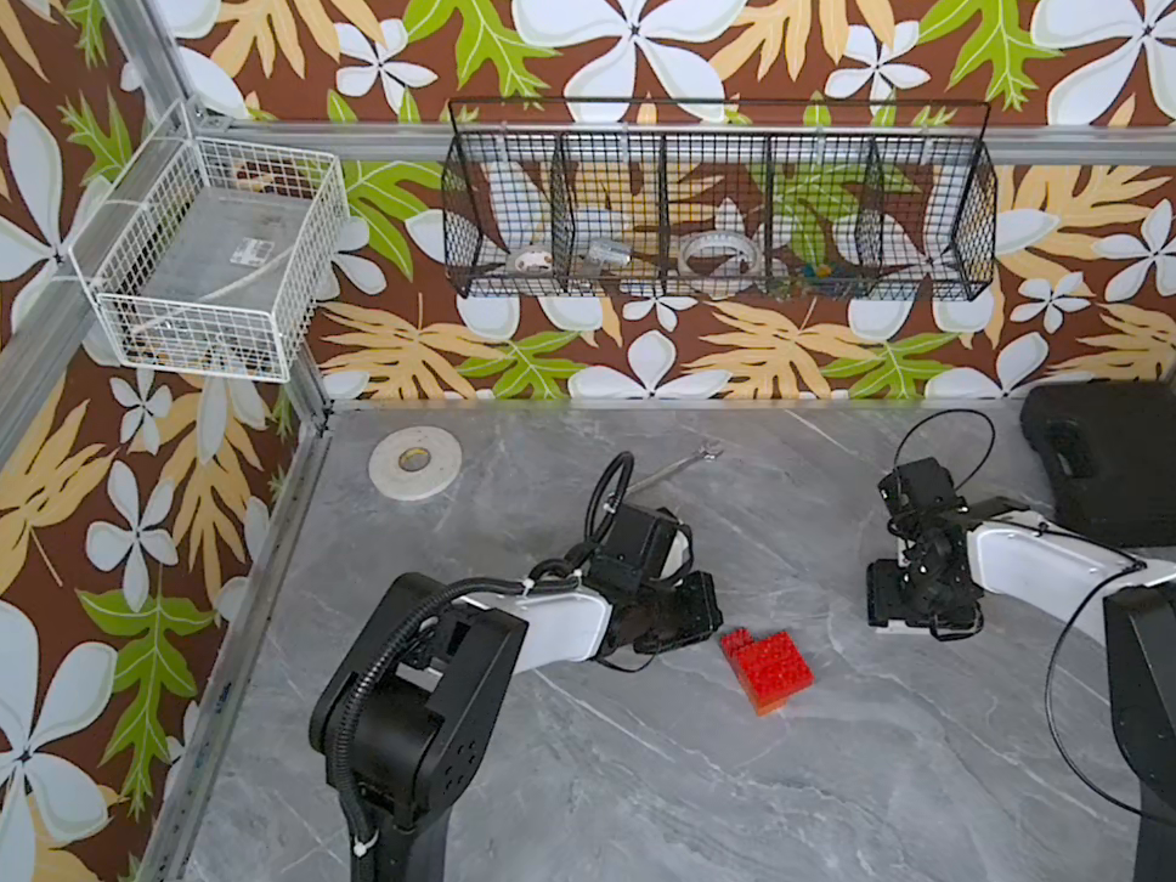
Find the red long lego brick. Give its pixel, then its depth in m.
(769, 668), 0.943 m
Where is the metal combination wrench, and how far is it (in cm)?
(704, 453), 118.6 cm
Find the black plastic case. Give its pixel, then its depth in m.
(1128, 463), 1.096 m
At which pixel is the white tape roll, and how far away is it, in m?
(412, 462), 1.157 m
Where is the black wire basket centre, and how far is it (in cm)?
(667, 198), 98.6 cm
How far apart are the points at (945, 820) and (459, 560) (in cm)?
61.3
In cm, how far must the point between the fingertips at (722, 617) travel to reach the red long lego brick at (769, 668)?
9.0
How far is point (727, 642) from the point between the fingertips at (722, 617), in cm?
3.2
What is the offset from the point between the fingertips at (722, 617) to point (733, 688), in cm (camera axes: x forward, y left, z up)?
-4.5, -1.1, -7.0
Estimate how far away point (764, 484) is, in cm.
115.0
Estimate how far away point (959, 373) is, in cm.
123.5
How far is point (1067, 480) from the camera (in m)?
1.122
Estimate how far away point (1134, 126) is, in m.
0.951
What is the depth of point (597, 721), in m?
0.938
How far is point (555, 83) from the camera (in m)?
0.914
